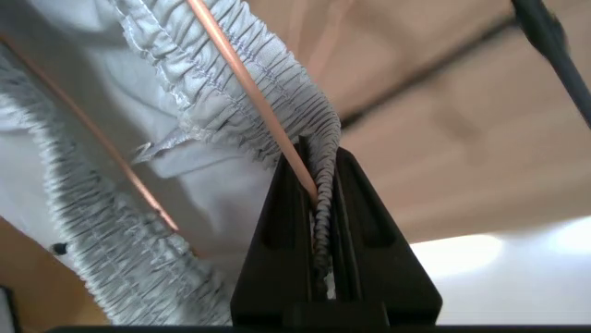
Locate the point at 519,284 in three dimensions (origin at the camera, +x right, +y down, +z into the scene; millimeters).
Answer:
(686, 355, 913)

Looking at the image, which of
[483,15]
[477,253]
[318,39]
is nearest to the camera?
[483,15]

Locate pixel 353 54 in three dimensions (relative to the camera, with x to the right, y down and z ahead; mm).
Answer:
(146, -293, 764)

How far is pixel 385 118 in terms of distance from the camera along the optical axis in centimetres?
88.6

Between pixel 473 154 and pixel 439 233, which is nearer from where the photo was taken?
pixel 473 154

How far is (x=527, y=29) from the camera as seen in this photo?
1.965 ft

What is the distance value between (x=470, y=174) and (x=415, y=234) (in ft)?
1.26

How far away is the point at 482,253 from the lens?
1.02 metres

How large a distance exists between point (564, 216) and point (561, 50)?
1.926ft

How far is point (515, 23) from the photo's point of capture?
59.8 cm

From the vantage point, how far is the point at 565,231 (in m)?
0.89

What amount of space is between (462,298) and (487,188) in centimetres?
37.9

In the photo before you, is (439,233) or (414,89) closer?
(414,89)

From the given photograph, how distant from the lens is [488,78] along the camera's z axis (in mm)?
702

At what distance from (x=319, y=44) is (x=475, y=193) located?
0.73 metres

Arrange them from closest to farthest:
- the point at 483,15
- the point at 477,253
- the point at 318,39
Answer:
the point at 483,15 → the point at 318,39 → the point at 477,253

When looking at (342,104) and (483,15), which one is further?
(342,104)

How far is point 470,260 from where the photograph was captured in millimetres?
1042

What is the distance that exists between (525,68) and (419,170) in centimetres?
42.2

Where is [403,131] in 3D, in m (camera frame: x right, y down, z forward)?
(0.322, -0.111, 0.903)

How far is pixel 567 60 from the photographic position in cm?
62.1

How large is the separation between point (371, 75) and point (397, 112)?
0.14m

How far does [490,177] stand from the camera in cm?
94.2
